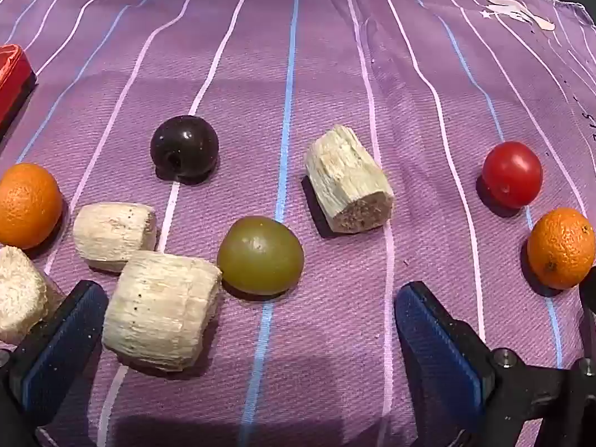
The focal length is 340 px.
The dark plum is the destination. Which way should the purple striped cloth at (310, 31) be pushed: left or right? left
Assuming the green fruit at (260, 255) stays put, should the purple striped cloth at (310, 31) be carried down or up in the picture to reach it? down
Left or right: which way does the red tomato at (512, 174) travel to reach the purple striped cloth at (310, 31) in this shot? left
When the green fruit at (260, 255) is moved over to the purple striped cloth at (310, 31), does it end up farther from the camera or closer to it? farther
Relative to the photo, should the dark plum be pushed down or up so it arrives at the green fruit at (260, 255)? down
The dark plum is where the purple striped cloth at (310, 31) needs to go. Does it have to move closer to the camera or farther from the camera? closer
